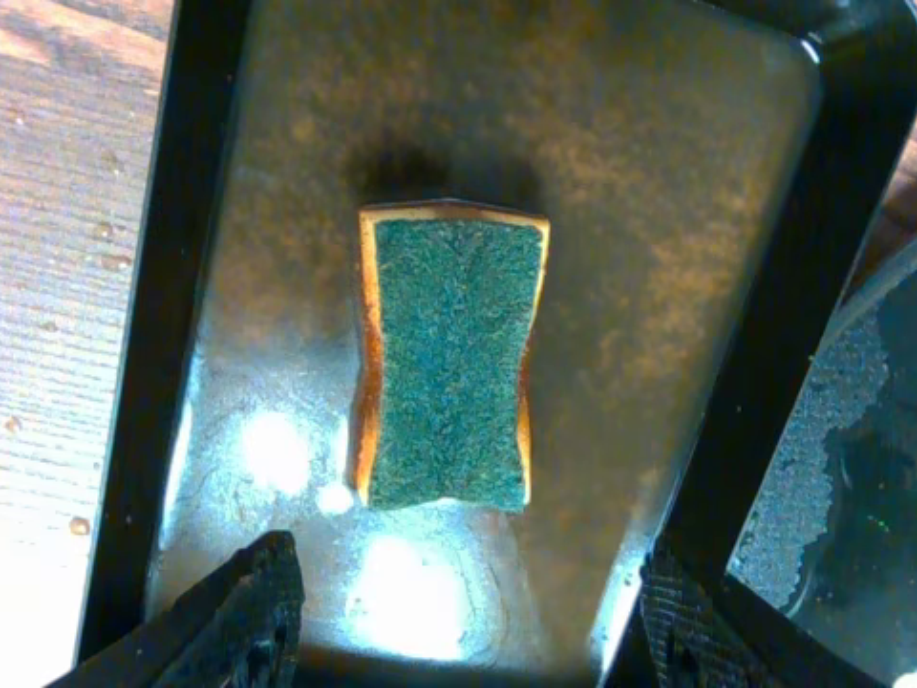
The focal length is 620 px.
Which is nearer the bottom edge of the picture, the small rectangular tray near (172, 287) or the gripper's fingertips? The gripper's fingertips.
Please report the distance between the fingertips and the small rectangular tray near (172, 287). 125 millimetres.
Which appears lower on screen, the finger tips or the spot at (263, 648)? The spot at (263, 648).
